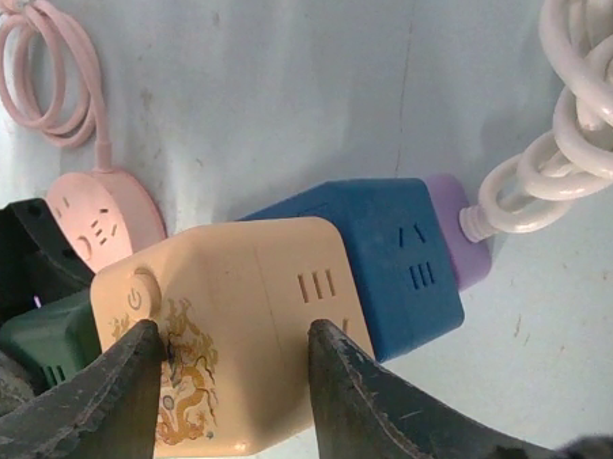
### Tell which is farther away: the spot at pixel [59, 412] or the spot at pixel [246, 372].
the spot at pixel [246, 372]

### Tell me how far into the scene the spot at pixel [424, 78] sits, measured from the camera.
approx. 25.6 centimetres

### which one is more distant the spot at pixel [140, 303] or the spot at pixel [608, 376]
the spot at pixel [608, 376]

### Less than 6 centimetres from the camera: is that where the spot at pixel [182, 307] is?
nope

